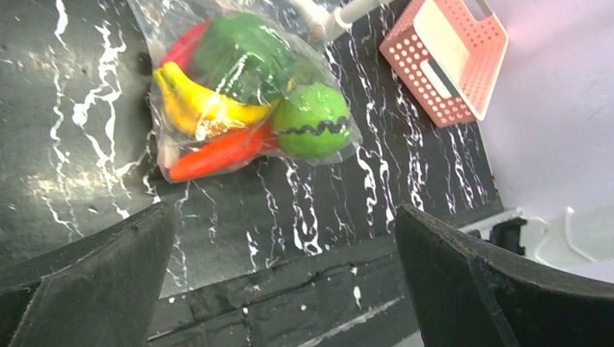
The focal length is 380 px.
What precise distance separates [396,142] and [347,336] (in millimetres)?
310

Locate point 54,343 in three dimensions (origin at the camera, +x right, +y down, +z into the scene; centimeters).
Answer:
(-5.1, 3.5, 7.3)

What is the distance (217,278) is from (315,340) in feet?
0.483

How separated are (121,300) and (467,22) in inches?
34.70

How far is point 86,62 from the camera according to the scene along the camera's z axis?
35.1cm

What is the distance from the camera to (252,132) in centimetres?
36.6

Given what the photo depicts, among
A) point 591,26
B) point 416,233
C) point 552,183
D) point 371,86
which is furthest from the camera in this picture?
point 552,183

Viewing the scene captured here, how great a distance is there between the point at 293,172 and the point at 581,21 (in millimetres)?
633

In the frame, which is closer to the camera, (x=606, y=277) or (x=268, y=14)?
(x=268, y=14)

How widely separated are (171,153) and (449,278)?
29.6 centimetres

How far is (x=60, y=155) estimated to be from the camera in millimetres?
322

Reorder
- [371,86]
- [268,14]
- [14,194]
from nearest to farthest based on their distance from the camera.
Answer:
[14,194], [268,14], [371,86]

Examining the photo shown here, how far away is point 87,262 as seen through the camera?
86 mm

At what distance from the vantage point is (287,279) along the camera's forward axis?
445mm

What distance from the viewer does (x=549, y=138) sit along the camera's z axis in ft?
2.498

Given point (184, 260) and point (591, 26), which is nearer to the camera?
point (184, 260)

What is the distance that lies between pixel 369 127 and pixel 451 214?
0.770 ft

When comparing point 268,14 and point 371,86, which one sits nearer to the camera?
point 268,14

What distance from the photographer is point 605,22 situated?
676 millimetres

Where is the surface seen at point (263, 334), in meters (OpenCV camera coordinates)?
(-0.048, 0.176, 0.410)

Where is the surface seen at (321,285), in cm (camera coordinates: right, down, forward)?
(1.8, 14.0, 47.3)

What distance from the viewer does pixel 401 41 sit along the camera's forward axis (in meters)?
0.611

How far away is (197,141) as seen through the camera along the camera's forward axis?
35.2cm
